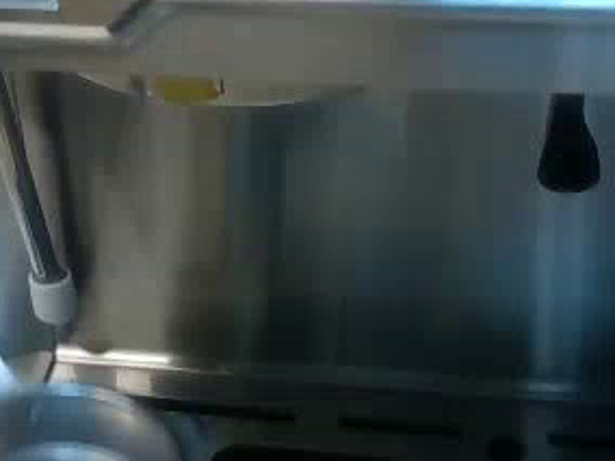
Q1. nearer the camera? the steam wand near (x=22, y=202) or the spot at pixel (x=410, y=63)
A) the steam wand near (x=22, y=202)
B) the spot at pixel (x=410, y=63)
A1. B) the spot at pixel (x=410, y=63)

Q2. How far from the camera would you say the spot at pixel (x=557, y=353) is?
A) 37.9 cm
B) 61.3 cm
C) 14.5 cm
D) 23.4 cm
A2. A) 37.9 cm

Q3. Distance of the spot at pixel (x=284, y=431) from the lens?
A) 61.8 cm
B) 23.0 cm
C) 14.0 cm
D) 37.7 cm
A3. D) 37.7 cm

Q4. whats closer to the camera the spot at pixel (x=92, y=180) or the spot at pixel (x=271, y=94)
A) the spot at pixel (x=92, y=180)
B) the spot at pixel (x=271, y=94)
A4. B) the spot at pixel (x=271, y=94)

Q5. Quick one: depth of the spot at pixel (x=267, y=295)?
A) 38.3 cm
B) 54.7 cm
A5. A) 38.3 cm

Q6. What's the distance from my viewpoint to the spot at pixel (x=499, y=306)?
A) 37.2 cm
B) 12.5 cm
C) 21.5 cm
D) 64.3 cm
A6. A) 37.2 cm

